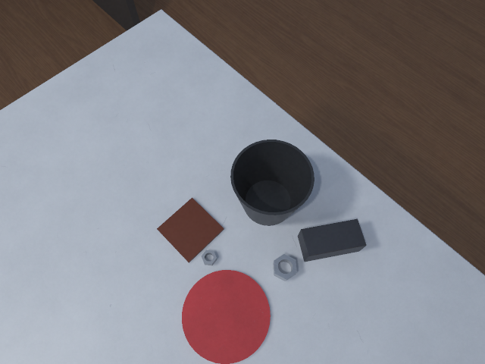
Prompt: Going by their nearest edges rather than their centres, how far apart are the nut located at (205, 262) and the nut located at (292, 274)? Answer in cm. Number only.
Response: 6.7

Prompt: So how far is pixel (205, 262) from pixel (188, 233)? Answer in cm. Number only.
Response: 4.3

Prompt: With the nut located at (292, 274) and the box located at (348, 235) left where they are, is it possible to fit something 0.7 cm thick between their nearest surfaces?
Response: yes

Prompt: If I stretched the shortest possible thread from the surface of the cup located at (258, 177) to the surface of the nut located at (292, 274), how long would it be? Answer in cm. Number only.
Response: 3.7

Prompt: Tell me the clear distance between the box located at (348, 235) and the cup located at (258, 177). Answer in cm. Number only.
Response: 2.0

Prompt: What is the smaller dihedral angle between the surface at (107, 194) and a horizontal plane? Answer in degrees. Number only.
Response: 0

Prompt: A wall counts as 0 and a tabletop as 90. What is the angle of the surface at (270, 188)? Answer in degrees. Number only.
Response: 90

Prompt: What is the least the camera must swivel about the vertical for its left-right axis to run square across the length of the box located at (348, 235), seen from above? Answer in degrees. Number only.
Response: 79

